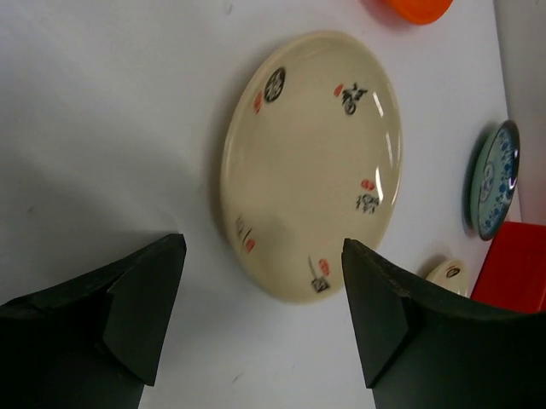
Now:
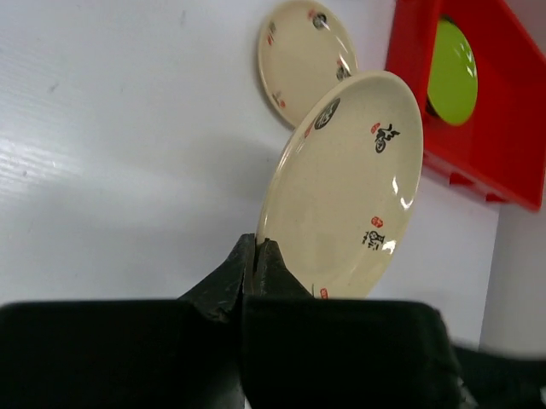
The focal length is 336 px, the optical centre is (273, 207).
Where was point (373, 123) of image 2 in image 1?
moved
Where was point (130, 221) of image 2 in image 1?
out of view
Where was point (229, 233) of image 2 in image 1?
out of view
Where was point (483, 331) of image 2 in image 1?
out of view
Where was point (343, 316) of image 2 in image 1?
on the gripper
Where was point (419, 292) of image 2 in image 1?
out of view
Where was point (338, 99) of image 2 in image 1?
moved
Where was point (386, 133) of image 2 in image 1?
moved
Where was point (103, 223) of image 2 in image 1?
out of view
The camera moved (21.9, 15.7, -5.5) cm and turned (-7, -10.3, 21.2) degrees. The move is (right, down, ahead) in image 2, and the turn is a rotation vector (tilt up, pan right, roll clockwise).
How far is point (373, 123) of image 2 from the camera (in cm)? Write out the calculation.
Same point in image 1: it moved, so can't triangulate
Estimated depth ≈ 19.2 cm
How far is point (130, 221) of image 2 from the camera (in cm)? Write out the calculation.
Same point in image 1: out of view, so can't triangulate
Estimated depth ≈ 29.1 cm
